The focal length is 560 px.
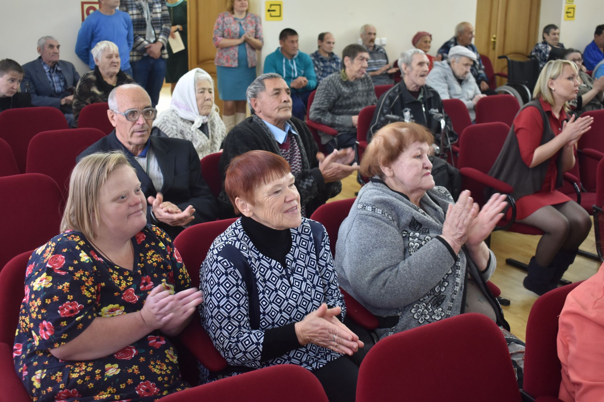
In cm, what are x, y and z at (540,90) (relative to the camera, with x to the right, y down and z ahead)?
(139, -64, 326)

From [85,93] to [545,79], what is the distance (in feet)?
11.0

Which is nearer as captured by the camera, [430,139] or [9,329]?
[9,329]

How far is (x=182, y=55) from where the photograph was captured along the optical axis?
24.6 feet

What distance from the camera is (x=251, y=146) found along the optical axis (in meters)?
2.74

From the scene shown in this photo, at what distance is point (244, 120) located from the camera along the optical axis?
9.24 ft

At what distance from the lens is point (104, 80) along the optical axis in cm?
454

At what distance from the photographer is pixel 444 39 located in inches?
299

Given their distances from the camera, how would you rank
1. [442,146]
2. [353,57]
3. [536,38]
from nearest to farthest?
[442,146], [353,57], [536,38]

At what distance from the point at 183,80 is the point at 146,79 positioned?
3.18m

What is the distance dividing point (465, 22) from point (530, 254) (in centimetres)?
417

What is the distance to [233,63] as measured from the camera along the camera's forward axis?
21.2 feet

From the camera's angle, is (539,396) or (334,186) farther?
(334,186)

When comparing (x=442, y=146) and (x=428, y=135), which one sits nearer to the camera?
(x=428, y=135)

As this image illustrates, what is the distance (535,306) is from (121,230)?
3.77 feet

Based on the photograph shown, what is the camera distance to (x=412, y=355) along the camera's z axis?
129 cm

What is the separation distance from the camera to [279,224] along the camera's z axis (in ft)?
5.70

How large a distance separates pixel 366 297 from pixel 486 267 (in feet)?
1.70

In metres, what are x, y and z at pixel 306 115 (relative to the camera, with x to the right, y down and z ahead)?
(0.05, -0.97, 6.34)

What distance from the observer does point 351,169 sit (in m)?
2.72

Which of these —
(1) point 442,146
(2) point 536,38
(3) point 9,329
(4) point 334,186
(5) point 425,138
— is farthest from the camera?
(2) point 536,38

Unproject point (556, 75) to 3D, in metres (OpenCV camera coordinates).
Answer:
(1.45, -0.72, 3.21)

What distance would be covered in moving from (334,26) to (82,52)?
3009 millimetres
